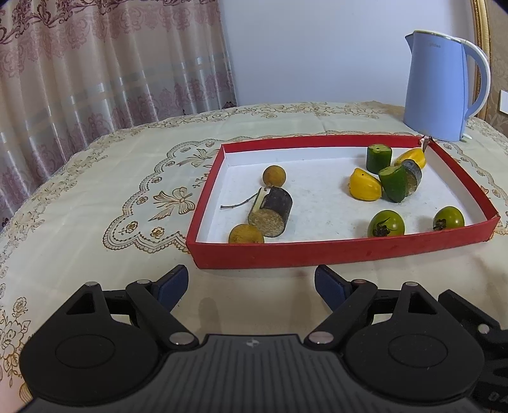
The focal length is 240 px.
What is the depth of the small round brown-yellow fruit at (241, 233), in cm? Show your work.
Real size ≈ 2.6 cm
Edges: (229, 233), (261, 233)
Size in the image = 261 - 229 = 32 px
Distance = focal length * real size / size in the image = 240 * 2.6 / 32 = 19.5 cm
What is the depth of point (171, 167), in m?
0.369
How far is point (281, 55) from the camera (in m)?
1.033
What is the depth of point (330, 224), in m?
0.219
